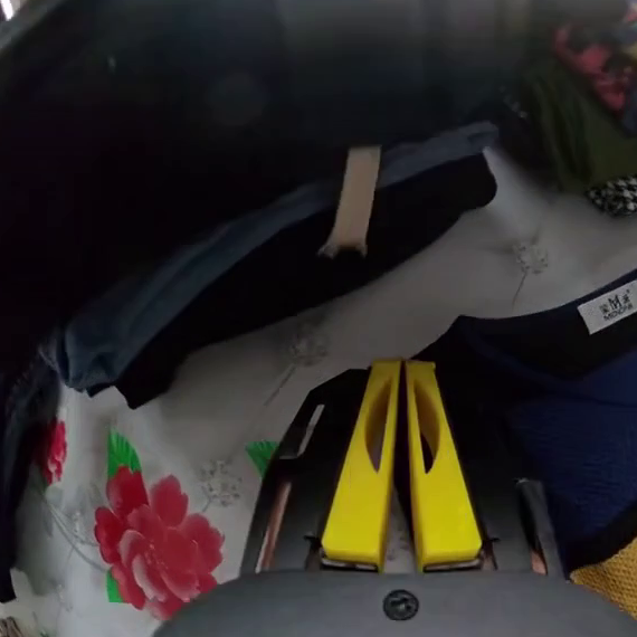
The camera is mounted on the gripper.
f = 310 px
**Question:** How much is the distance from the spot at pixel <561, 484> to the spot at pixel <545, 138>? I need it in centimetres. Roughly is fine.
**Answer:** approximately 31 centimetres

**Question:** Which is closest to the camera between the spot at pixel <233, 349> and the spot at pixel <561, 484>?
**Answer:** the spot at pixel <561, 484>

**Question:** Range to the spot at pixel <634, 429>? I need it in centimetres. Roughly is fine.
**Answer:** approximately 15 centimetres

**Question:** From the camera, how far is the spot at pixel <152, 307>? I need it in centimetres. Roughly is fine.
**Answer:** approximately 19 centimetres

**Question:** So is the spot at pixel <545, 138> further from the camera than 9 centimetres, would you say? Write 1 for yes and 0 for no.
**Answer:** 1

